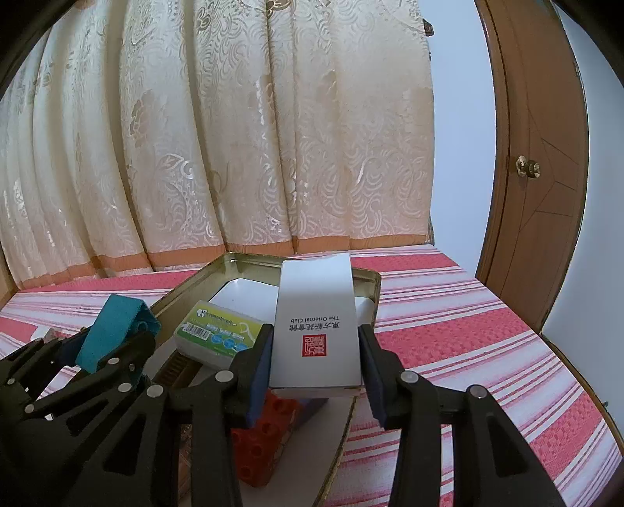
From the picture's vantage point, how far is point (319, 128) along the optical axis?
28.8 cm

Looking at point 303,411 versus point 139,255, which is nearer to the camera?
point 303,411

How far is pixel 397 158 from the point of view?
0.34 meters

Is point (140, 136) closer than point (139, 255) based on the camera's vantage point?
Yes

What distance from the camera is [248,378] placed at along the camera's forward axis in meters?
0.08

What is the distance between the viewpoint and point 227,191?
0.34 metres

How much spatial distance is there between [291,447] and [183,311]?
0.596 ft

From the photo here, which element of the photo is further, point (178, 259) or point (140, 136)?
point (178, 259)

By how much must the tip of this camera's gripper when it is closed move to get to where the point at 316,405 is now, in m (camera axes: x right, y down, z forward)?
(0.001, 0.063, 0.025)

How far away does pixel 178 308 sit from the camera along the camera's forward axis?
0.741ft

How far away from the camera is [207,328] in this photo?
0.18 metres

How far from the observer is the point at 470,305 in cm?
26.4

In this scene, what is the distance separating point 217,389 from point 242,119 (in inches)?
13.03

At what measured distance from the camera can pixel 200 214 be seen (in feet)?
1.11

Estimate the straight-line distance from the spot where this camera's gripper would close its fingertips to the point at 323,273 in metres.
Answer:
0.03

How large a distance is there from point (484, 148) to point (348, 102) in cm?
38.2

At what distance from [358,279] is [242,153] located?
23.8 cm

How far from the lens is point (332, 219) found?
1.231ft

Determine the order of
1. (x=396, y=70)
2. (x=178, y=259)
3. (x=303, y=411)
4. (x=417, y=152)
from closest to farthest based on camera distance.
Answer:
1. (x=303, y=411)
2. (x=396, y=70)
3. (x=417, y=152)
4. (x=178, y=259)

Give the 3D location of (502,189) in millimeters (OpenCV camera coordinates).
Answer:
(496, -208, 463)

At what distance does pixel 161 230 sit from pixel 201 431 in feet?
1.26

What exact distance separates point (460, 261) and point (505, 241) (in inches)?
7.53

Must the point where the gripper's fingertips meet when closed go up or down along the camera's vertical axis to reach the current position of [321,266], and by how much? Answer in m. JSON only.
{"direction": "up", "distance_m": 0.038}

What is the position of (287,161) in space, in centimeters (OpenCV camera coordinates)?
(-3.9, -15.4, 32.0)

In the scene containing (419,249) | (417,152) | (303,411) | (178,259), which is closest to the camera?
(303,411)

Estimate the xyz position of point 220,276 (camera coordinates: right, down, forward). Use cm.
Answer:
(-12.0, 1.0, 29.2)

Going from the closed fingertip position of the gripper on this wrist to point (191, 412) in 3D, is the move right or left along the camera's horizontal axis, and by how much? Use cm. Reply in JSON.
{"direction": "left", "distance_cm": 4.3}
